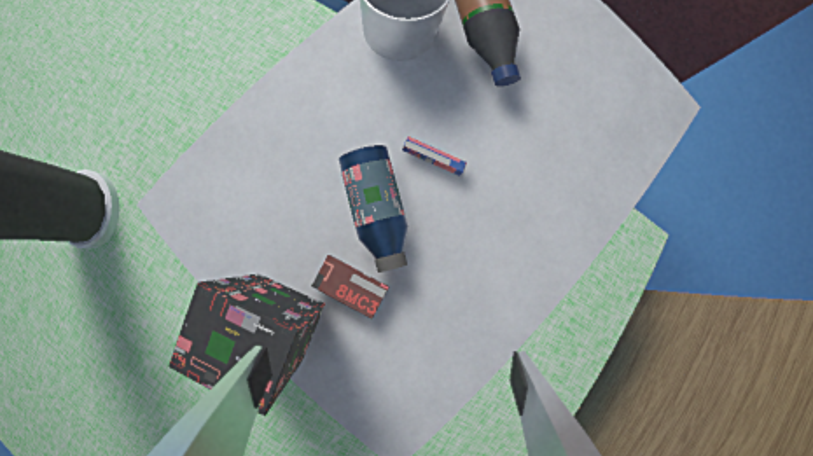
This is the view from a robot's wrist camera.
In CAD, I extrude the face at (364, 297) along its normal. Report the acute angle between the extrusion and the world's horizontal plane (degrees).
90
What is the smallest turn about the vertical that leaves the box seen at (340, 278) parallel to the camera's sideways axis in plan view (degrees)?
28
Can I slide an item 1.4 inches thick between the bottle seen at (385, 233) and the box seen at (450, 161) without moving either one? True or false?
false
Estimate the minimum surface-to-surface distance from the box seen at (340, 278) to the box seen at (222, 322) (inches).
0.5
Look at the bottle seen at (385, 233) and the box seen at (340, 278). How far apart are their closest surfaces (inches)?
0.3
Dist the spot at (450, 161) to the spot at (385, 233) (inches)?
4.0
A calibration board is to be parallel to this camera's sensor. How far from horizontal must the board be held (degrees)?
6
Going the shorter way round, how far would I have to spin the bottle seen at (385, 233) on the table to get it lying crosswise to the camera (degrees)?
75
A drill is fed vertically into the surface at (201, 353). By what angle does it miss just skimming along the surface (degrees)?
90
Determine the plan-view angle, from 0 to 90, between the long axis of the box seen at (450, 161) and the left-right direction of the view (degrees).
23
